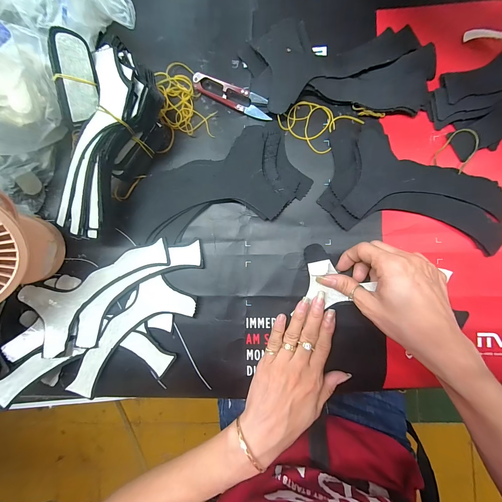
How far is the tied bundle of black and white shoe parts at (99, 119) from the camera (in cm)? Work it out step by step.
Endpoints: (74, 32), (83, 239)
True size ≈ 22.3 cm
Size in pixels = √((83 − 74)² + (239 − 32)²) = 207 px
Focal length ≈ 240 px
Depth = focal length × true size ÷ size in pixels = 240 × 22.3 ÷ 207 = 25.9 cm
